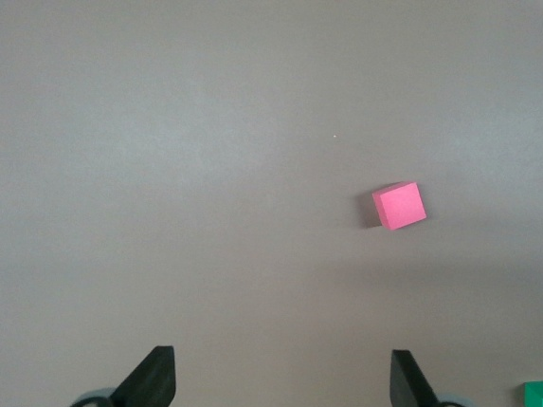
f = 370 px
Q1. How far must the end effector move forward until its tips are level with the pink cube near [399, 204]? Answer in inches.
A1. 16.2 in.

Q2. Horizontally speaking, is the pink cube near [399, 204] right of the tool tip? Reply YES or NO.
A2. YES.

